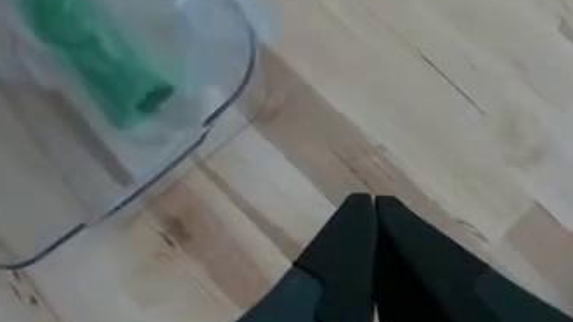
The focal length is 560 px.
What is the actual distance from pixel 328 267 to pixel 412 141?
28.0 centimetres

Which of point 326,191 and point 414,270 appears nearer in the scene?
point 414,270

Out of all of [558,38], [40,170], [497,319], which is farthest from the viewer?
[40,170]

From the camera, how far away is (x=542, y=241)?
33.1 centimetres

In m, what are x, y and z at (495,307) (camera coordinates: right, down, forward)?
(0.024, 0.017, 0.064)

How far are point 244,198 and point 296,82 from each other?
0.08m

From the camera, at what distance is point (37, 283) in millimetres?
375

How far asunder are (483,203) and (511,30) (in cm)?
10.9

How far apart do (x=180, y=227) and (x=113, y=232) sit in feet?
0.14

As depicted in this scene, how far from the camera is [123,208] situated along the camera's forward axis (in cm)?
36.9

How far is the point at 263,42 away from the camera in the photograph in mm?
359

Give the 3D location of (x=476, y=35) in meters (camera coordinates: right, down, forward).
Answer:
(0.120, -0.079, 0.340)

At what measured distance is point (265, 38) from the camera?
35.9 cm

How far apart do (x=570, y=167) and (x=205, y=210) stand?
227 mm

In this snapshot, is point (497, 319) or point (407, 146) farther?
point (407, 146)

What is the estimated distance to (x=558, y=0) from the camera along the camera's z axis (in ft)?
1.10

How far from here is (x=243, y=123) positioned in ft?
1.18

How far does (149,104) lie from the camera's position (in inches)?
13.43

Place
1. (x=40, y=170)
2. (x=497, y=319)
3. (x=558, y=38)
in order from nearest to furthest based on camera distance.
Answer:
(x=497, y=319), (x=558, y=38), (x=40, y=170)

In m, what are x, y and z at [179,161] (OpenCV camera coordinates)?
(-0.068, 0.000, 0.365)

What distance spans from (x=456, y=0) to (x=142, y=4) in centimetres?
20.4

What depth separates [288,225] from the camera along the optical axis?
35.3 centimetres

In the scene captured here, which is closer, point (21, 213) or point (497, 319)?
point (497, 319)
